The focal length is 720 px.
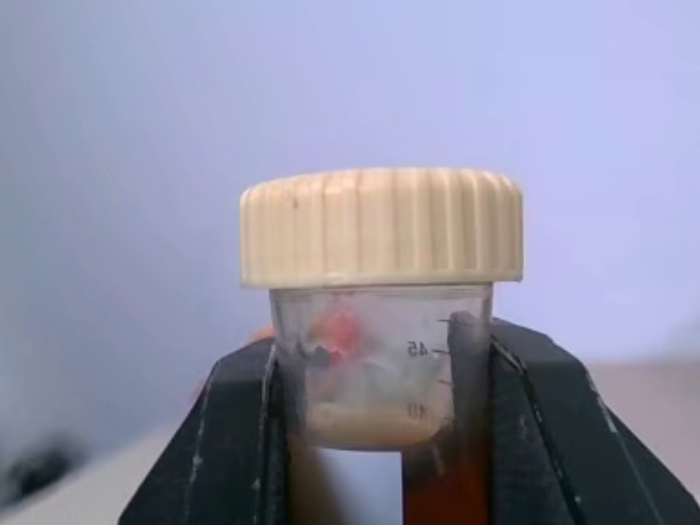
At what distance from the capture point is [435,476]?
7.4 centimetres

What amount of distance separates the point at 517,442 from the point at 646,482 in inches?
0.53

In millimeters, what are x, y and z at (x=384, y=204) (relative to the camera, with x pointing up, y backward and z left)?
(6, -71, -3)

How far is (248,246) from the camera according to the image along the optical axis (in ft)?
0.260

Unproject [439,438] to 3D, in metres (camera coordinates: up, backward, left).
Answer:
(-0.018, -0.075, -0.009)

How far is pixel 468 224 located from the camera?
7.3 cm

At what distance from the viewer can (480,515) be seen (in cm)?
7.8

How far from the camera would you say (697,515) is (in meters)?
0.062

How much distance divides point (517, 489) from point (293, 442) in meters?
0.024

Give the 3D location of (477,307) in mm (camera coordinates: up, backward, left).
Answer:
(-5, -79, -14)

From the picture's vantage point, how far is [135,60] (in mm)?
867

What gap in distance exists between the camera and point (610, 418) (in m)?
0.069

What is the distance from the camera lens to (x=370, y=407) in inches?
2.91

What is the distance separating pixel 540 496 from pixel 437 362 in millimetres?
17

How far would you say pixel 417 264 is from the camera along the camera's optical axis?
71 millimetres
